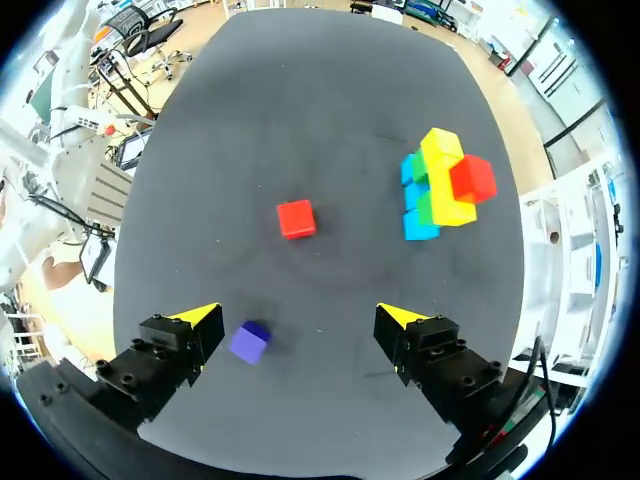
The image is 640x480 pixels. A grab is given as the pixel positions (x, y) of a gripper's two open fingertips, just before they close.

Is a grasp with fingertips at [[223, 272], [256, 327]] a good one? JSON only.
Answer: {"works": false, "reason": "finger_hits_object"}

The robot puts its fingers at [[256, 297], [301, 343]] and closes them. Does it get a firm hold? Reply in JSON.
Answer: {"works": false, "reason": "misses"}

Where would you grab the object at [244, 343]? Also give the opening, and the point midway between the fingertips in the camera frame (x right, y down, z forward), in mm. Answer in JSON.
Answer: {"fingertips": [[231, 325], [274, 351]], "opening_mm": 52, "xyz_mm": [-56, 109, 195]}

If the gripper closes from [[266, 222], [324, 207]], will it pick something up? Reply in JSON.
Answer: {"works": true}

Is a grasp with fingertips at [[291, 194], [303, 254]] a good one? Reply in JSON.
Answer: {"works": true}

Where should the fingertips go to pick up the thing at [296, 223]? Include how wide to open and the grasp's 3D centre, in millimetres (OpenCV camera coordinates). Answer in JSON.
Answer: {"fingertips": [[272, 228], [321, 217]], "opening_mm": 52, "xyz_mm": [-10, -11, 217]}

